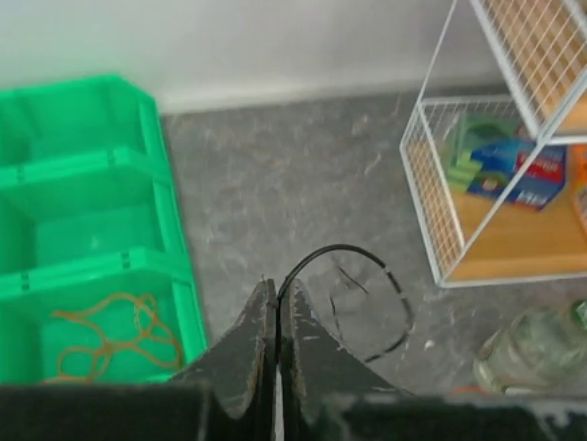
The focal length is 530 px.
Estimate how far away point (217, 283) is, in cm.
56.0
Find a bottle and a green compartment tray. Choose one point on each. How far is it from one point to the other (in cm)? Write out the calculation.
Bottle: pixel (548, 342), depth ~ 40.9 cm
Green compartment tray: pixel (15, 208), depth ~ 54.0 cm
Difference across the image ~ 49.8 cm
Depth difference = 54.0 - 40.9 = 13.1 cm
Distance = sqrt(difference across the image**2 + depth difference**2) = sqrt(49.8**2 + 13.1**2) = 51.5 cm
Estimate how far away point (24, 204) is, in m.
0.54
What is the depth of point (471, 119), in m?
0.60
